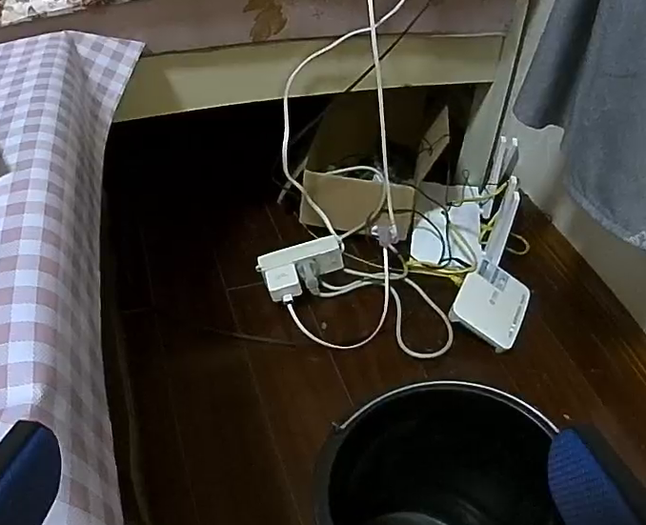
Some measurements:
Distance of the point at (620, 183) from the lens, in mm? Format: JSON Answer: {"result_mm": 579}
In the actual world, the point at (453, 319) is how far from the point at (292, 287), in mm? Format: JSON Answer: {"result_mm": 248}
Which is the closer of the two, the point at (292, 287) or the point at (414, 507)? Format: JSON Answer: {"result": "point at (414, 507)"}
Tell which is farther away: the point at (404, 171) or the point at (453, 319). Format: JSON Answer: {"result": "point at (404, 171)"}
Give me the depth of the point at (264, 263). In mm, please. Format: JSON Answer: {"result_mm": 912}
